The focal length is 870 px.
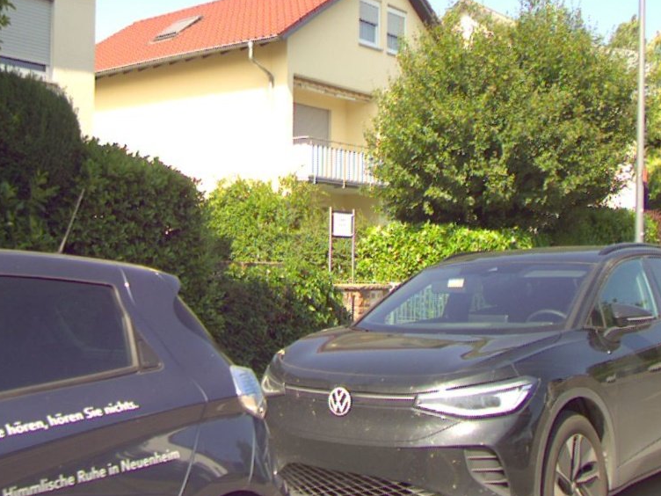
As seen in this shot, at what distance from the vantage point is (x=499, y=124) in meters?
16.1

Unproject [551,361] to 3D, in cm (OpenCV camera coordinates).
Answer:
(109, 56, 476)

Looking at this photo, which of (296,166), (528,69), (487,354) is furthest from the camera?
(296,166)

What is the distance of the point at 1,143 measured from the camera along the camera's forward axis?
7432 mm

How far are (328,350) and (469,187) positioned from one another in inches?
460

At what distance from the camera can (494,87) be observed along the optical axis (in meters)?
16.1

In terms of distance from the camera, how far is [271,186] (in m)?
22.5

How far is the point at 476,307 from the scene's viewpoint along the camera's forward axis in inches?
225

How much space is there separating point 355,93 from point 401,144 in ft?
28.3

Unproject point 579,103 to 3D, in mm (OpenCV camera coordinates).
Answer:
(4082, -2345, 15960)

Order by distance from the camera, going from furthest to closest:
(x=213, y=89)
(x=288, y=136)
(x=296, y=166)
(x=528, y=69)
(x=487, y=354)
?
(x=213, y=89)
(x=288, y=136)
(x=296, y=166)
(x=528, y=69)
(x=487, y=354)

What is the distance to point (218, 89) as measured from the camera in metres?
23.7

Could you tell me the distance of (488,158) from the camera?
1585cm

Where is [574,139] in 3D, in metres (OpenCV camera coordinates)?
(3.97, -1.75, 15.87)

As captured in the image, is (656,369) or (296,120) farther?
(296,120)

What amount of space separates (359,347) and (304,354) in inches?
13.4

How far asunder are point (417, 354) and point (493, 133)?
466 inches

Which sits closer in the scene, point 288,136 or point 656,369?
point 656,369

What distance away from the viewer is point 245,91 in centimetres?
2314

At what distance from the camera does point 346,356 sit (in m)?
5.05

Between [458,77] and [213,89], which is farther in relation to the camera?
[213,89]

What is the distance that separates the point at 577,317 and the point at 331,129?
2110cm

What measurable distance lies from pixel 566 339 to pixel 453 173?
1128 centimetres
